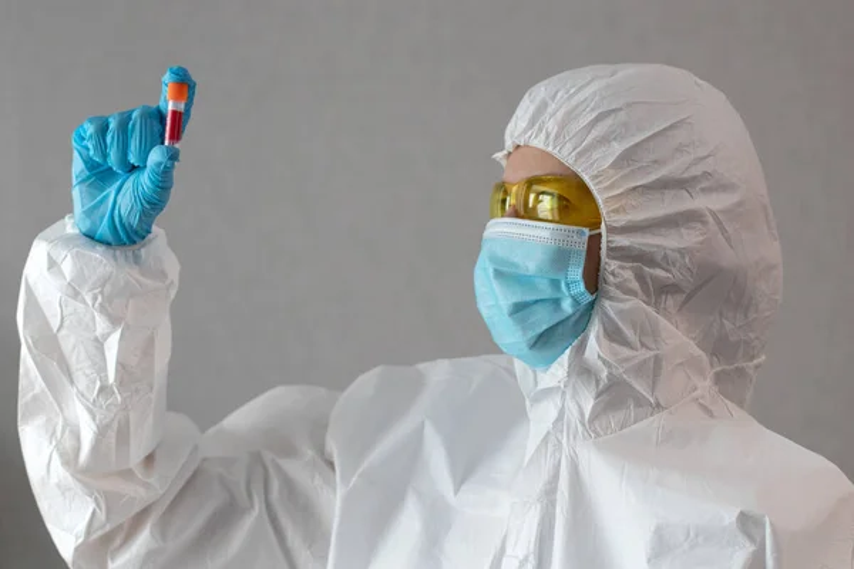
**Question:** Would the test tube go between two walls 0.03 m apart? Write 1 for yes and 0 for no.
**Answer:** 1

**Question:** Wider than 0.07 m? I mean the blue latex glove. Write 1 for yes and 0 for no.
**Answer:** 1

